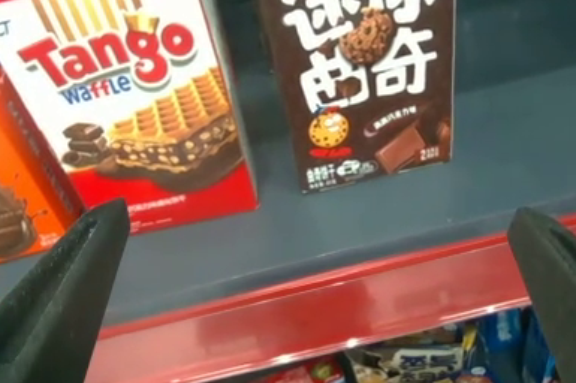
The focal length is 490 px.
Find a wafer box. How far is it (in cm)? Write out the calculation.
Pixel: (105, 39)
Edges: (34, 114), (229, 71)
Apparent size = sqrt((229 - 34)**2 + (114 - 71)**2) = 200 px
True size ~ 9.2 cm
Distance = focal length * true size / apparent size = 490 * 9.2 / 200 = 22.5 cm
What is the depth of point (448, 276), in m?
0.237
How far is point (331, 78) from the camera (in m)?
0.239
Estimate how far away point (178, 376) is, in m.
0.250
